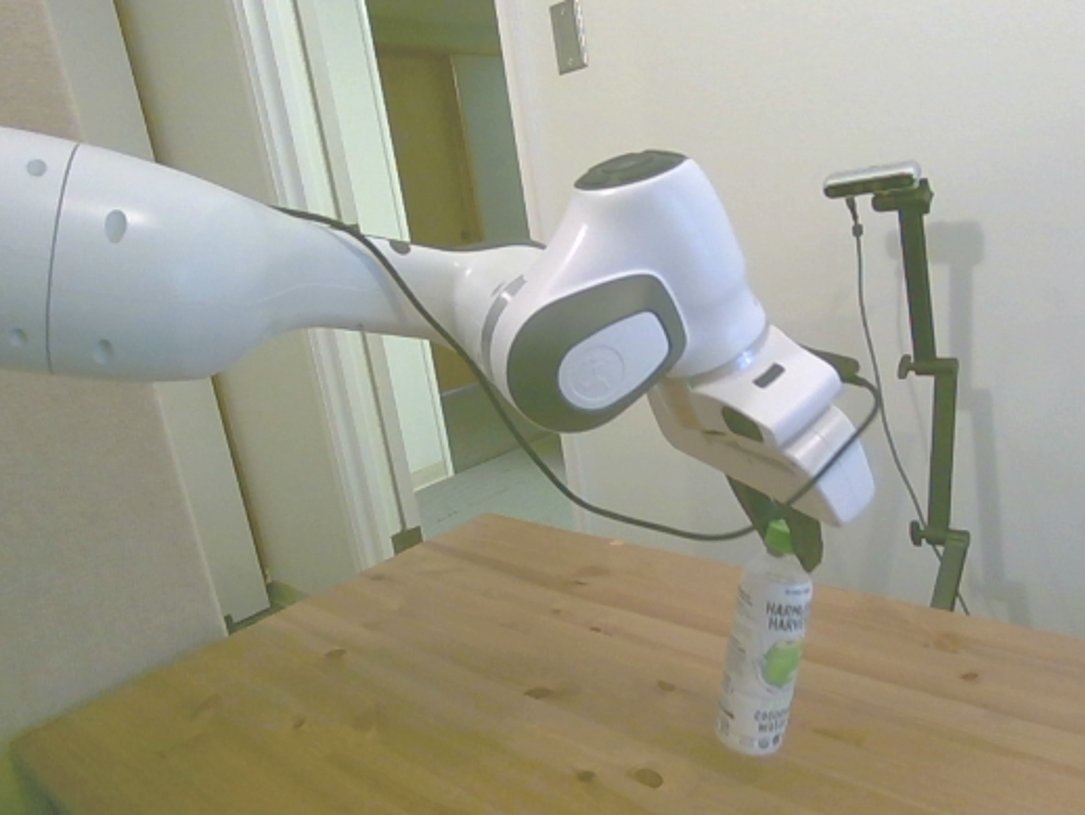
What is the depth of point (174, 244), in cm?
37.0
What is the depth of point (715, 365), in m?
0.518
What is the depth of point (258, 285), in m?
0.416
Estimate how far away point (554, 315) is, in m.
0.459
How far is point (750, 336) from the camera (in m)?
0.520
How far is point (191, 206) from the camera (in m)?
0.380
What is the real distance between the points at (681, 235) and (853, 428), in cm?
16.2
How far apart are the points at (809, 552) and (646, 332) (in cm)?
25.6
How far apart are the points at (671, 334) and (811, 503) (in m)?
0.154
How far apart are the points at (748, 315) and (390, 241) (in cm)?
23.2
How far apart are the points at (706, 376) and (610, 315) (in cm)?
9.1
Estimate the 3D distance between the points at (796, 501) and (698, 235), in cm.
19.4
